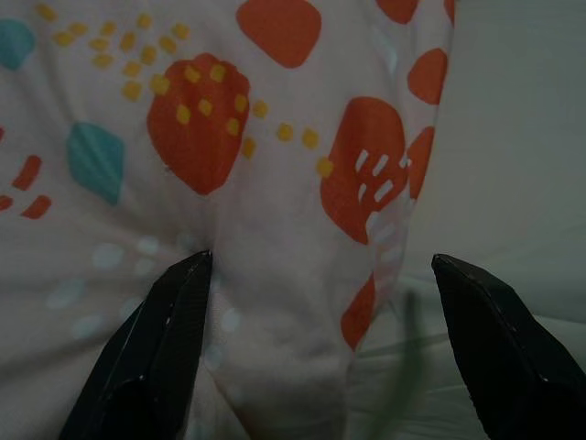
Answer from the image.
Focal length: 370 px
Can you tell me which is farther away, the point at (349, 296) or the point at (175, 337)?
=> The point at (349, 296).
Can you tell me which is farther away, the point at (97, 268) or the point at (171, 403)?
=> The point at (97, 268).
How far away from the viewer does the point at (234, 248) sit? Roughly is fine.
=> 98 millimeters.
